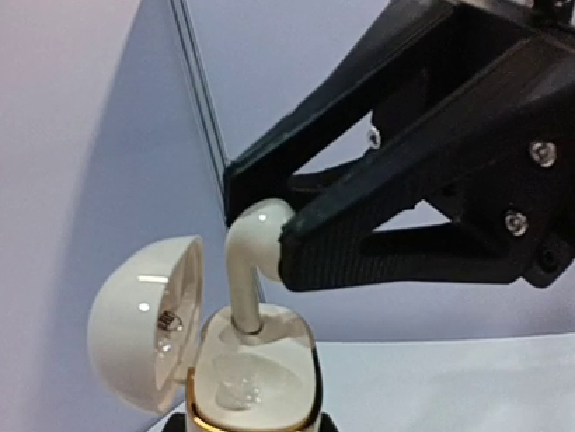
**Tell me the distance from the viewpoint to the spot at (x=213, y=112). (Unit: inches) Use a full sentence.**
Looking through the camera, the spot at (x=213, y=112) is about 39.9 inches away.

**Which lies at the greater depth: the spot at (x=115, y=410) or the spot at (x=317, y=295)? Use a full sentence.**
Between the spot at (x=115, y=410) and the spot at (x=317, y=295), the greater distance from the camera belongs to the spot at (x=317, y=295).

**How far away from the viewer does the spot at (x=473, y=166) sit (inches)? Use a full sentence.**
Relative to the camera, the spot at (x=473, y=166) sits at a depth of 3.4 inches.

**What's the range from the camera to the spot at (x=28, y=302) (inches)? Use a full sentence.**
From where the picture was taken, the spot at (x=28, y=302) is about 24.3 inches away.

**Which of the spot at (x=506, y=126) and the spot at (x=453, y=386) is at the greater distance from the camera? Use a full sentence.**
Depth comparison of the spot at (x=506, y=126) and the spot at (x=453, y=386): the farther is the spot at (x=453, y=386).

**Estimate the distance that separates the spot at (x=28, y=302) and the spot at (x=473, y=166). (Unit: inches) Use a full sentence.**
Measured in 3D, the distance from the spot at (x=28, y=302) to the spot at (x=473, y=166) is 26.9 inches.

